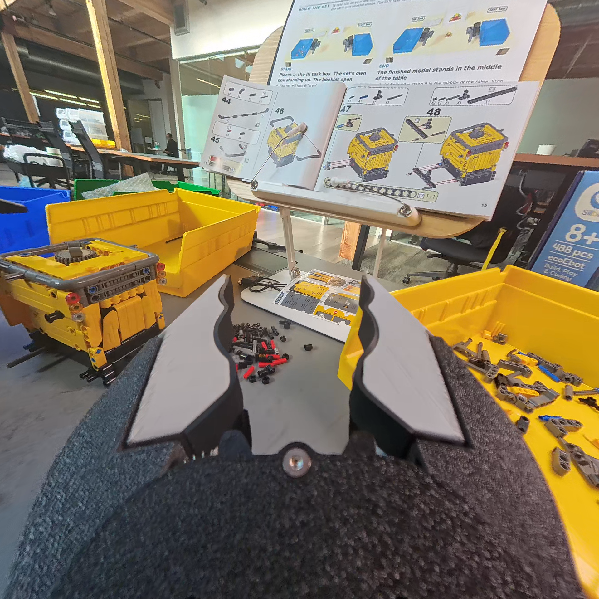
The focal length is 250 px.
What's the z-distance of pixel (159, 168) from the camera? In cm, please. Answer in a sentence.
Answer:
Along the camera's viewing axis, pixel (159, 168) is 320.9 centimetres out.
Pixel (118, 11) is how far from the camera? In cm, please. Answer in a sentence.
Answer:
From the lens, pixel (118, 11) is about 452.8 centimetres away.
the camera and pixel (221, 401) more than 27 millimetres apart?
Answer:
Yes.
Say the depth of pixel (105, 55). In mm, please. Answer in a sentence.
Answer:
The z-distance from the camera to pixel (105, 55) is 3790 millimetres.
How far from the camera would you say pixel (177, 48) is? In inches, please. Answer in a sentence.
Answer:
From the lens, pixel (177, 48) is about 181.2 inches away.
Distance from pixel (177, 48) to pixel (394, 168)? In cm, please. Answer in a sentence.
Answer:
The direct distance between pixel (394, 168) and pixel (177, 48) works out to 663.3 centimetres.
